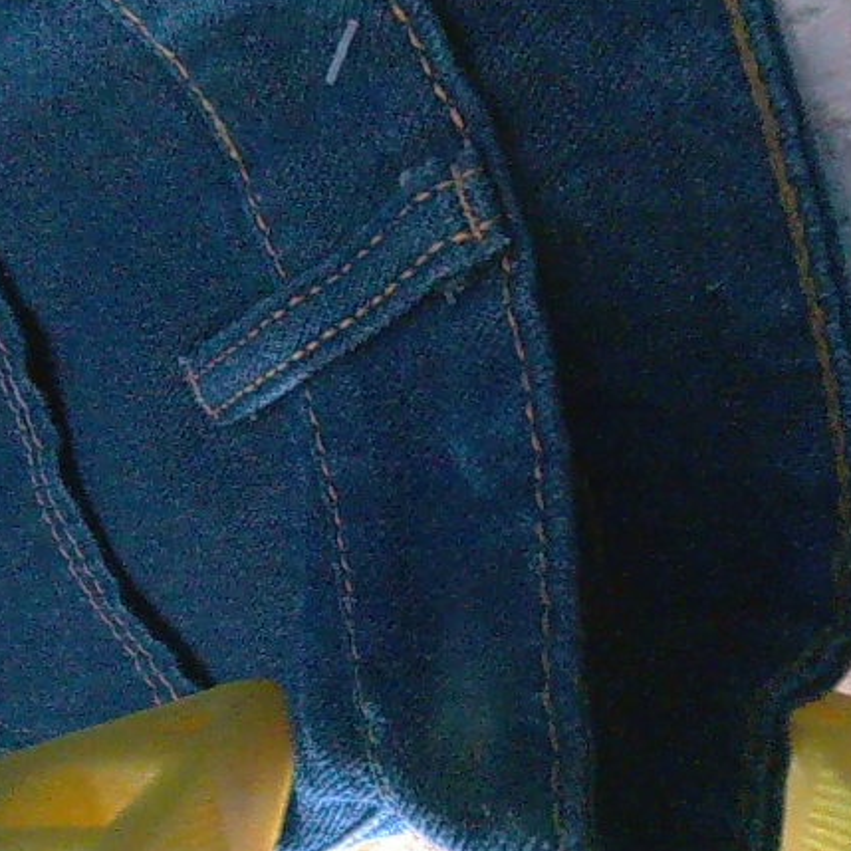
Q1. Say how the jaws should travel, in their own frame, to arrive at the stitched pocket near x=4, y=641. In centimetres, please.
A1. left by 11.9 cm, down by 5.3 cm, forward by 7.3 cm

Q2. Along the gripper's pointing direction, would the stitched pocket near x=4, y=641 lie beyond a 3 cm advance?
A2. yes

